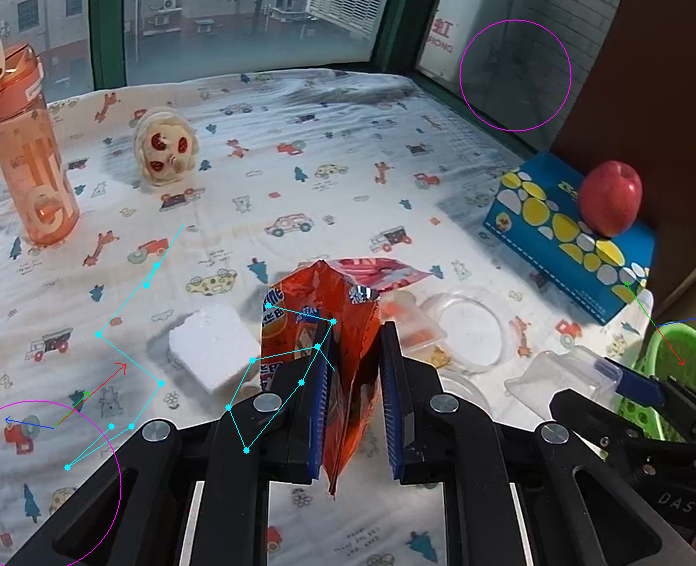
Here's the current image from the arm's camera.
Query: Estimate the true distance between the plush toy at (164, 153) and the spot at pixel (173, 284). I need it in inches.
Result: 6.0 in
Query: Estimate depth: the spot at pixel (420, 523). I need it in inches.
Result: 9.0 in
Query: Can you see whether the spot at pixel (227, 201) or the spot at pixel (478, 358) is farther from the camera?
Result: the spot at pixel (227, 201)
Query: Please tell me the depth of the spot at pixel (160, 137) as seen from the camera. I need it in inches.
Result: 13.4 in
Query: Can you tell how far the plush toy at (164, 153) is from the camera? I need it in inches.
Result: 13.8 in
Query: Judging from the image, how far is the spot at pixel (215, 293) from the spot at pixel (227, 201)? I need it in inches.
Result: 5.1 in
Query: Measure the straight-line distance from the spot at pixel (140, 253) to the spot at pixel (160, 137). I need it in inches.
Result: 5.1 in
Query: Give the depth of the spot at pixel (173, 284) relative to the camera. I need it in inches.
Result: 12.5 in
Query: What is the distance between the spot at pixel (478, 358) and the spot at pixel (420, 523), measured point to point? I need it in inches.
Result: 6.6 in
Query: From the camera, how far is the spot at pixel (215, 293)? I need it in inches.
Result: 12.7 in
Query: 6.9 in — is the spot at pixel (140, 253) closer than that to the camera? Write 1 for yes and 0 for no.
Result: 0
